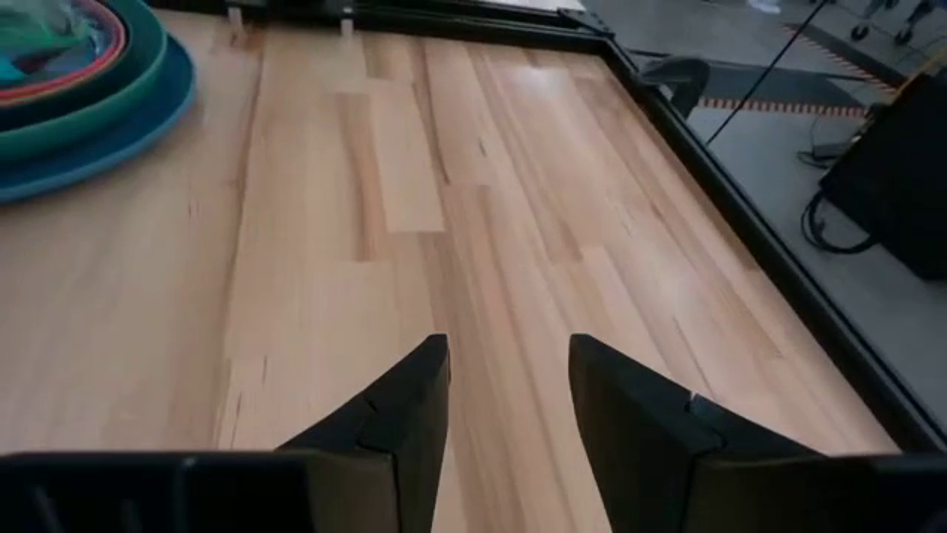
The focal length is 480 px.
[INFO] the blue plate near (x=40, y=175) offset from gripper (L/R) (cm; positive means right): -26.4
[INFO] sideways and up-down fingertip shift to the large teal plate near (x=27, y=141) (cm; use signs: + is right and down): [-26.3, -2.8]
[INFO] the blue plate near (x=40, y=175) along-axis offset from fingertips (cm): 18.5
